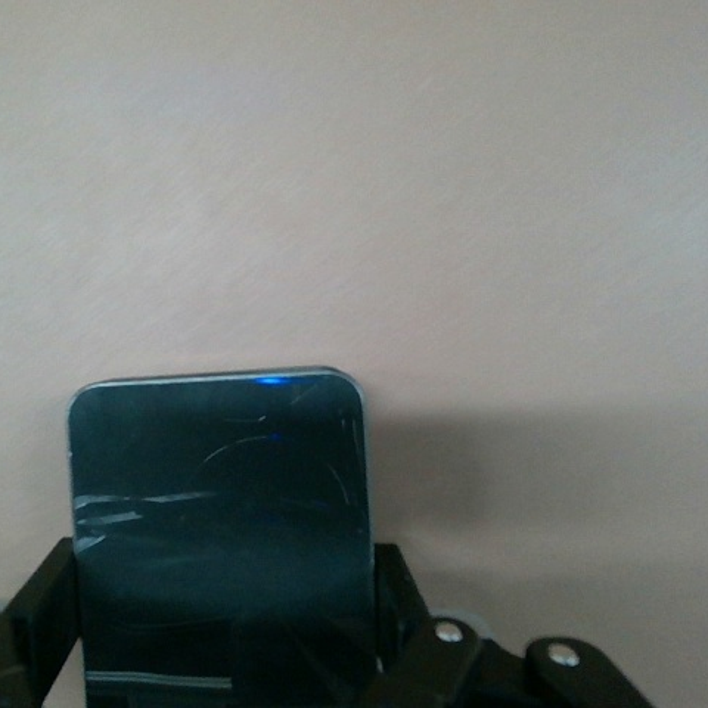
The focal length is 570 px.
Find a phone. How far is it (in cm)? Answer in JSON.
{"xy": [220, 508], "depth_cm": 14.1}
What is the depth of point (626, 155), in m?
0.16
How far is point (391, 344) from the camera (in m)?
0.16
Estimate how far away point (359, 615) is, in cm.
13.8
